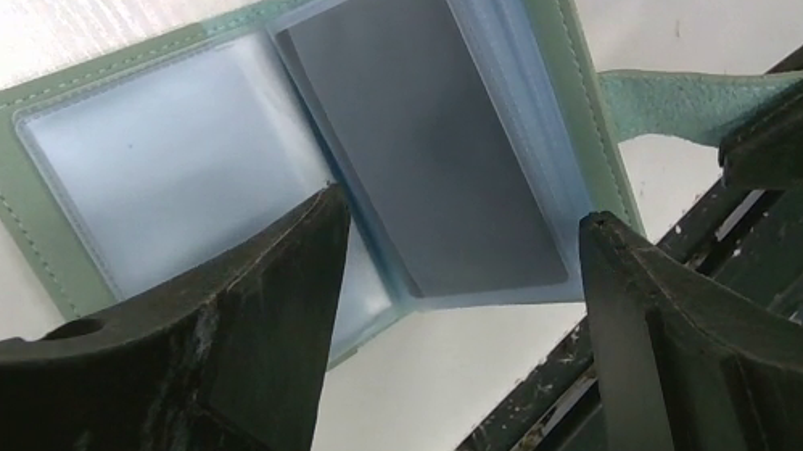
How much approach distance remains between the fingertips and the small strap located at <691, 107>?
1.7 cm
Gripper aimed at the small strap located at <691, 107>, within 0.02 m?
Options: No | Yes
No
